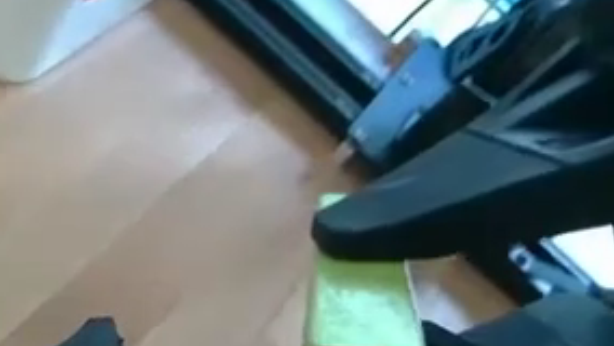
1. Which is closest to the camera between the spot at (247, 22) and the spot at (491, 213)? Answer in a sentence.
The spot at (491, 213) is closer to the camera.
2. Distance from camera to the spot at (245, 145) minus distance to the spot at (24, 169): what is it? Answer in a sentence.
It's 12.2 centimetres farther away.
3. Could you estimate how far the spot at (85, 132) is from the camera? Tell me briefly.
Depth: 40.8 centimetres.
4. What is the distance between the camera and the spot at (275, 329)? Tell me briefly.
Approximately 40.3 centimetres.
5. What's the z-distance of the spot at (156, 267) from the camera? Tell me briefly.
37.9 centimetres from the camera.
